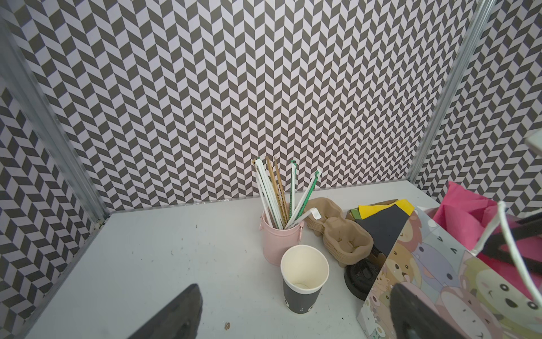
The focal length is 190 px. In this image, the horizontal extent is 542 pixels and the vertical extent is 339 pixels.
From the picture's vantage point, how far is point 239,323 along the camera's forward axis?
1.183ft

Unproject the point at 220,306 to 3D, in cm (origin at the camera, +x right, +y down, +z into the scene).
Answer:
(-14.5, 22.9, 38.1)

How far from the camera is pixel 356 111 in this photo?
675 millimetres

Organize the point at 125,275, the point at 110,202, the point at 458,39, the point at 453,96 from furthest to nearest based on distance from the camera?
the point at 453,96, the point at 458,39, the point at 110,202, the point at 125,275

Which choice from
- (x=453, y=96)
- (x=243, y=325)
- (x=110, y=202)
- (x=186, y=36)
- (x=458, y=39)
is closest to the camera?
(x=243, y=325)

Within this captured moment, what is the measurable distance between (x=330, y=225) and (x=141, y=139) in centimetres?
56.6

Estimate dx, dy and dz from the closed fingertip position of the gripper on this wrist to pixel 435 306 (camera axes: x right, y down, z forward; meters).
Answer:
(0.173, 0.083, 0.131)

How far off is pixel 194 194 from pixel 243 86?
370mm

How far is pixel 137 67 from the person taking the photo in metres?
0.453

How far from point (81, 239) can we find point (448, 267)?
2.725ft

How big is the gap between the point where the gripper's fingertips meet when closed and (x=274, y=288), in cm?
36.7

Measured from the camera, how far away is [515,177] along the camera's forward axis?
59.4 centimetres

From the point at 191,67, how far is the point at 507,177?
999 millimetres

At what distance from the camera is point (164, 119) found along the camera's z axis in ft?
1.704

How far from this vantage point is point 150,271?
1.413 ft

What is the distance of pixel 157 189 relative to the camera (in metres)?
0.606

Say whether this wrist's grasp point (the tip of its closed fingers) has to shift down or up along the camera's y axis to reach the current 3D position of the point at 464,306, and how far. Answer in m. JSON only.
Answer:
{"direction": "down", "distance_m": 0.067}

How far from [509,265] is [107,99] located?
0.769 m

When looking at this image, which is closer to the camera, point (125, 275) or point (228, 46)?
point (125, 275)

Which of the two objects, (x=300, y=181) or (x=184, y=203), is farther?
(x=300, y=181)

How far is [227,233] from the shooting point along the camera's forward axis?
0.534 m

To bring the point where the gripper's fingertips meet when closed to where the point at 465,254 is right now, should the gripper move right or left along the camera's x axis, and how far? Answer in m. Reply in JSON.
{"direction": "right", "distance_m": 0.175}

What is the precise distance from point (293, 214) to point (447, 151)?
2.432 ft

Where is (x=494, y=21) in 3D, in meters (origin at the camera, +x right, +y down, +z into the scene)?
(0.650, -0.501, 0.611)

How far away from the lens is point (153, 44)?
0.441 m

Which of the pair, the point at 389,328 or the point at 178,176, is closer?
the point at 389,328

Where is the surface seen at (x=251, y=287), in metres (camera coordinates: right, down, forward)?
(-0.090, 0.211, 0.416)
